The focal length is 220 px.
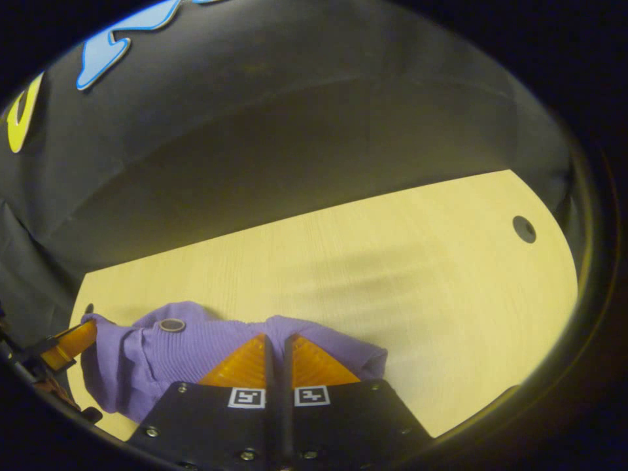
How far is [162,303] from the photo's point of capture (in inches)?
9.38

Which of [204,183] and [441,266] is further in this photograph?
[204,183]

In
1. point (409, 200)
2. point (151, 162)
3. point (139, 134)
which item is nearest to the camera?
point (139, 134)

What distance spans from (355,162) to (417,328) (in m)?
0.226

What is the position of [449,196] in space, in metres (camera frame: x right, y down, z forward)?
(0.217, -0.069, 0.278)

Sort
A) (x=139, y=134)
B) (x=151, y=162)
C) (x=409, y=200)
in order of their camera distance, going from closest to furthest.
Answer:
(x=139, y=134), (x=151, y=162), (x=409, y=200)

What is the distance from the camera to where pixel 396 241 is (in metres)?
0.244

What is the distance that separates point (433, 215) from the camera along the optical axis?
259mm

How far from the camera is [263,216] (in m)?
0.302

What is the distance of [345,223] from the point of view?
279mm

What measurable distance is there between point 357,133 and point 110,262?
601 millimetres

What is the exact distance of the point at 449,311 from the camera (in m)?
0.171

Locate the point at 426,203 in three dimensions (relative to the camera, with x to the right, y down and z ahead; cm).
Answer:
(16.7, -5.3, 27.6)

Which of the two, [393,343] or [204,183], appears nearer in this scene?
[393,343]

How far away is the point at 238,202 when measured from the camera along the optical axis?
0.895ft

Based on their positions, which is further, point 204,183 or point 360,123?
point 204,183

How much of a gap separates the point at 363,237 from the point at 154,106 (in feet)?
1.015

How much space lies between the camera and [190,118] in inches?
6.47

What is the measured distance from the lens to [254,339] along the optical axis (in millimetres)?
122

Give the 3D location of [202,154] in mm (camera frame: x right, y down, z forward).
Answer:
(-127, -111, 205)

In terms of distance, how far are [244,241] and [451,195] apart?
1.087 ft

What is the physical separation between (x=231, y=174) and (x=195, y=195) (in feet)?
0.212

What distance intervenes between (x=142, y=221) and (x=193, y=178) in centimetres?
14.8
